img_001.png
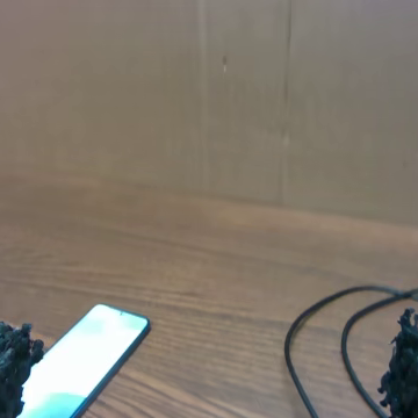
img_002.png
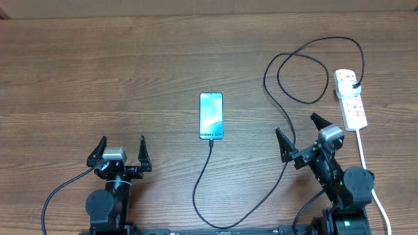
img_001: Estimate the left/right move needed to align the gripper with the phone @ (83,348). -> 130 mm left
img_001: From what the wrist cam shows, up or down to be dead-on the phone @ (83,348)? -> down
